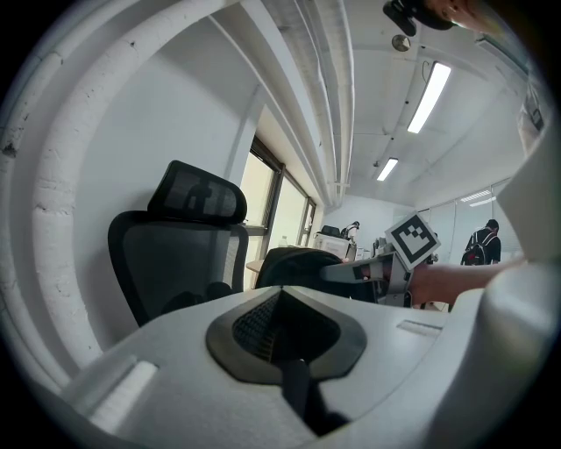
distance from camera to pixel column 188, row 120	37.6 cm
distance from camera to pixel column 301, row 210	314.0 cm
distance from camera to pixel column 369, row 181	421.1 cm
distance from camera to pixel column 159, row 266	28.4 cm
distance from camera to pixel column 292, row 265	20.8 cm
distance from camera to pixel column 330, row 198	393.8 cm
